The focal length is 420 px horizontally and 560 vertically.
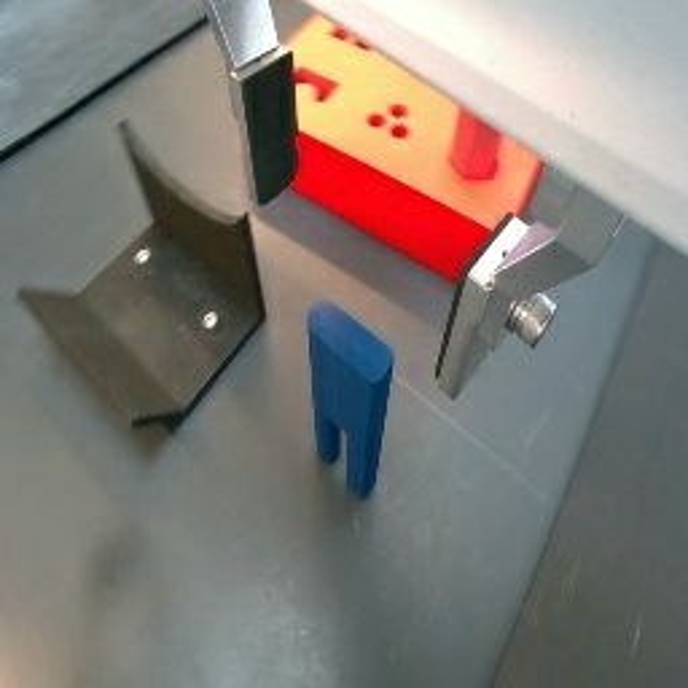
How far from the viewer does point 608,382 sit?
0.278 metres

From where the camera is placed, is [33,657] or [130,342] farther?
[130,342]

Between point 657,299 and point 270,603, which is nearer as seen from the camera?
point 270,603

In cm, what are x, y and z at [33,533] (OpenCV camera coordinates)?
(-17.4, 8.2, 23.9)

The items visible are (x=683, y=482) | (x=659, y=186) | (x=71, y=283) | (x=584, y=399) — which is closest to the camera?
(x=659, y=186)

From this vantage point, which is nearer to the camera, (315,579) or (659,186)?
(659,186)

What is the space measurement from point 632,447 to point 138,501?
0.925 ft

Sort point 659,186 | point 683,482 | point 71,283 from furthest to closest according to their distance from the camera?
point 71,283, point 683,482, point 659,186

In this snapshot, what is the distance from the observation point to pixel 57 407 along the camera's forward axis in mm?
274

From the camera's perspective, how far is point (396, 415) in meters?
0.269

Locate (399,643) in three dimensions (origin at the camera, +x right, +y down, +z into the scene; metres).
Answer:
(0.032, 0.115, 0.213)

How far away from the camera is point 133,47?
44.2 cm

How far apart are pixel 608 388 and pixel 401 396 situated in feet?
0.434

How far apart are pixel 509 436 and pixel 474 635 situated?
0.301ft

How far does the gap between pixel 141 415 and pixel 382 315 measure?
16.5 cm

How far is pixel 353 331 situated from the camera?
174mm

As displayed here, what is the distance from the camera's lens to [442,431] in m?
0.264

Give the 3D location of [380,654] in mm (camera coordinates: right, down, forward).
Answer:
(23, 118, 211)

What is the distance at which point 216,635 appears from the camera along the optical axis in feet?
0.707

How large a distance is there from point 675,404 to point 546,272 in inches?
7.80

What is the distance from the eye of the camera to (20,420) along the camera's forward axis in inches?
10.61

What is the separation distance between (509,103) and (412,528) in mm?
200

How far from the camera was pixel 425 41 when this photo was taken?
8.0cm
